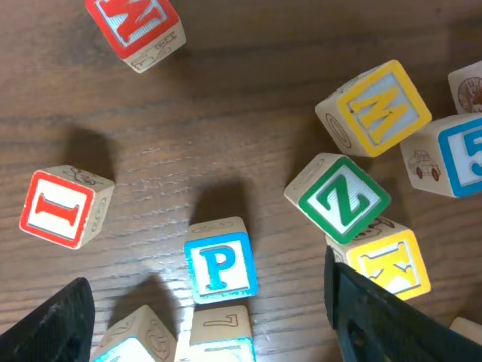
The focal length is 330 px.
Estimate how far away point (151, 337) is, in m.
0.16
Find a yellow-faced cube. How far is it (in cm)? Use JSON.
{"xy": [382, 254], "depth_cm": 14.1}
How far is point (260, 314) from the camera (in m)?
0.18
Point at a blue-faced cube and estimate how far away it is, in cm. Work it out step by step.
Location: (219, 256)
Edge pixels: (187, 267), (252, 254)
Size in pixels = √((252 − 187)² + (267 − 254)²) = 66 px
Real size ≈ 2.9 cm
Depth = focal length × real size ÷ size in pixels = 330 × 2.9 ÷ 66 = 14.5 cm
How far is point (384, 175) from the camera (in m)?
0.17
